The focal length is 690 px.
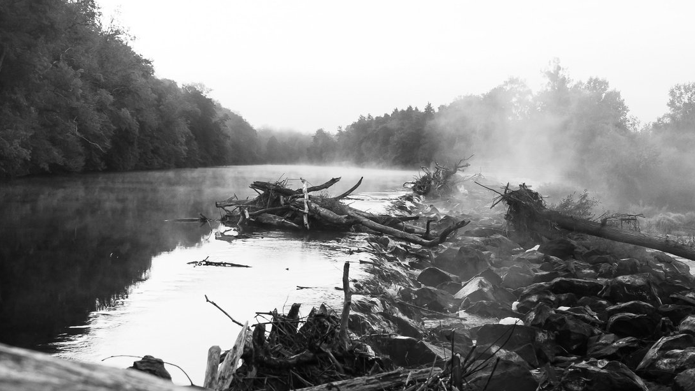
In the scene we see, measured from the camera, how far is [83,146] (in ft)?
148

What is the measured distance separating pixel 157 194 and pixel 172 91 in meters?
44.3

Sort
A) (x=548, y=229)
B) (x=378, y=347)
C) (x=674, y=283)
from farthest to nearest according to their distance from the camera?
(x=548, y=229), (x=674, y=283), (x=378, y=347)

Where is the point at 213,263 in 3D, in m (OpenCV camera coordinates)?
(-2.45, 1.25, 12.66)

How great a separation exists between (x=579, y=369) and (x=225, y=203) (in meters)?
17.1

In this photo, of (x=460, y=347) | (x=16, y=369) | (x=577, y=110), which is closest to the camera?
(x=16, y=369)

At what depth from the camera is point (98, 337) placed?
7678 mm

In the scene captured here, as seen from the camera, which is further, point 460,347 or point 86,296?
point 86,296

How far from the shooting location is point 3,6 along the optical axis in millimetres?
31028

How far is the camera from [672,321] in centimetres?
972

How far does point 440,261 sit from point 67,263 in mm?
7682

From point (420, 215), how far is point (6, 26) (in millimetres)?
22752

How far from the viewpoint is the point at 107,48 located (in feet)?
174

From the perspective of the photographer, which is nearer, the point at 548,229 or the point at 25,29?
the point at 548,229

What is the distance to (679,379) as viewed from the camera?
6.98m

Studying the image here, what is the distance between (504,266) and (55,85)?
32.4 m

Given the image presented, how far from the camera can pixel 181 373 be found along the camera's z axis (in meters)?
6.48

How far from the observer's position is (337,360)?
468 cm

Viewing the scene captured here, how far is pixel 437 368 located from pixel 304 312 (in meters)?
4.84

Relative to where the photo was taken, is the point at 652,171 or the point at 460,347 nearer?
the point at 460,347

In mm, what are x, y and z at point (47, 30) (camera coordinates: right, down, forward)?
(-14819, -8140, 34166)

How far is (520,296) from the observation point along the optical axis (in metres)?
11.5

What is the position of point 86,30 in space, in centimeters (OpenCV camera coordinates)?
(-1716, -1081, 4556)
